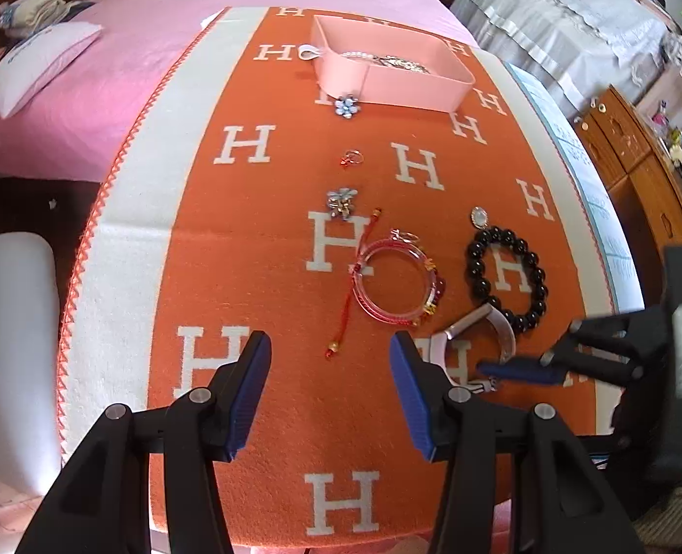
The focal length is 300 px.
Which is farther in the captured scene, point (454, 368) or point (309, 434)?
point (454, 368)

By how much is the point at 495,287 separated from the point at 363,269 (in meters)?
0.112

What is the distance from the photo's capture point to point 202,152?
0.212 metres

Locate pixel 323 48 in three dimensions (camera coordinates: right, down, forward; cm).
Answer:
(-1.5, -22.3, 23.4)

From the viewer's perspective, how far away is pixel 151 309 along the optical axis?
0.535ft

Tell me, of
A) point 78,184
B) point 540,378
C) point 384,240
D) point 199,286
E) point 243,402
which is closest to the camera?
point 243,402

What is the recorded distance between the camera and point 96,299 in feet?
0.506

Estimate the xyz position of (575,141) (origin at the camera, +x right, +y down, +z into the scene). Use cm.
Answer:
(43.0, -23.4, 38.1)

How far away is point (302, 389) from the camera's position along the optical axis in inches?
6.57

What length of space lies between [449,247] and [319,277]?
105 millimetres

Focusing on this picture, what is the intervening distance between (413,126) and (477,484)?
298mm

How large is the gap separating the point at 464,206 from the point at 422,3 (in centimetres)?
127.8

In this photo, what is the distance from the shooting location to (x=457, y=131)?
0.285 meters

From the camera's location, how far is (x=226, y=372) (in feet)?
0.293

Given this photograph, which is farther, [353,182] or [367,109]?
[367,109]

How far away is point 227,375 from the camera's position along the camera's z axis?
8.8 centimetres

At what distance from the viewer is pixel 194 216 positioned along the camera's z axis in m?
0.191

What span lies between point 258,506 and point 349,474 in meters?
0.058

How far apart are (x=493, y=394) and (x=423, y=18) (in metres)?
1.152

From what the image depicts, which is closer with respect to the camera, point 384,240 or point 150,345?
point 150,345

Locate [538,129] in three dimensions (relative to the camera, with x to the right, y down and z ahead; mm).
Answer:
(301, -215, 344)

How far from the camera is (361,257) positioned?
20.2cm

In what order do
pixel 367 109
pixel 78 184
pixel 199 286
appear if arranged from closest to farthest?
pixel 199 286 → pixel 367 109 → pixel 78 184
